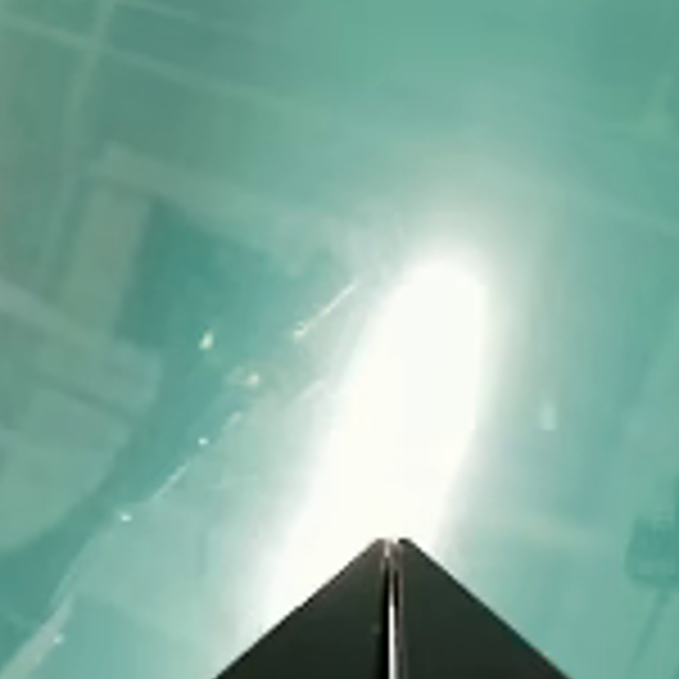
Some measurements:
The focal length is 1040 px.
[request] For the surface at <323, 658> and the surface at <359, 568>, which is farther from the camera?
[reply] The surface at <359, 568>.
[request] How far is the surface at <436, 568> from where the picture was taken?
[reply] 0.152 m.
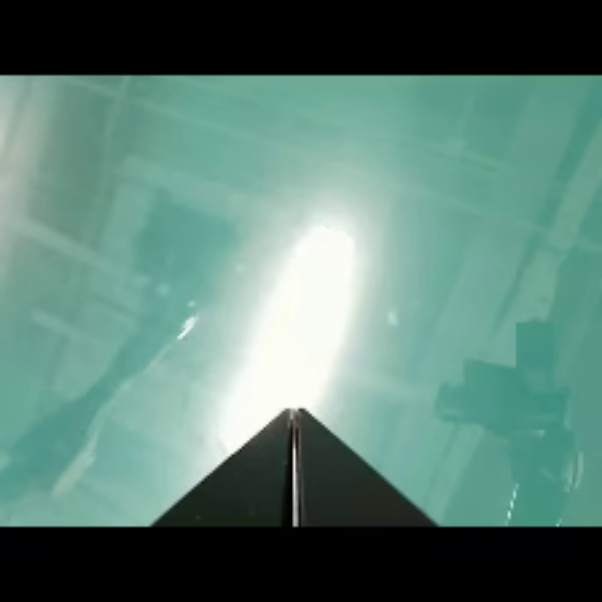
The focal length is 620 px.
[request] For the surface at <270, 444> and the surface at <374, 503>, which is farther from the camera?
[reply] The surface at <270, 444>.
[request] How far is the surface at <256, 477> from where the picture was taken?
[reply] 0.123 m.
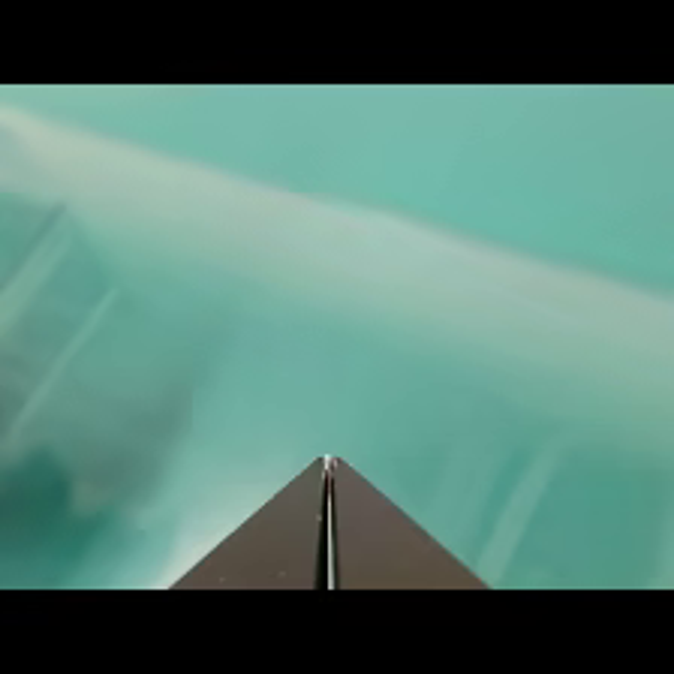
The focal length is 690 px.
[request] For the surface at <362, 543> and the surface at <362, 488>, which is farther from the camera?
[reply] The surface at <362, 488>.
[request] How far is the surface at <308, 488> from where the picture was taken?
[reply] 0.147 m.
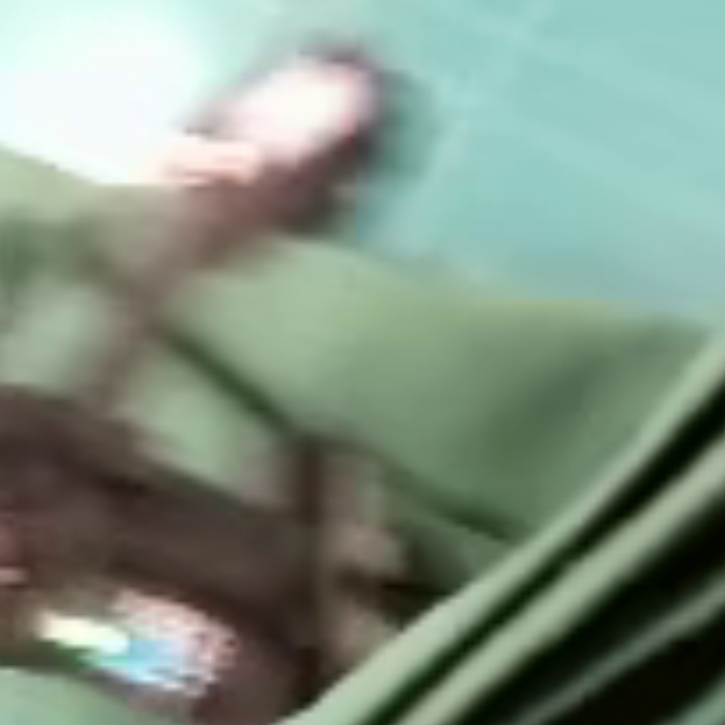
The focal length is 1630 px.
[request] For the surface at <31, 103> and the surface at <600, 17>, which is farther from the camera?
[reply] The surface at <31, 103>.
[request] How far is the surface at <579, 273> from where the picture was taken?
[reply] 0.493 m.
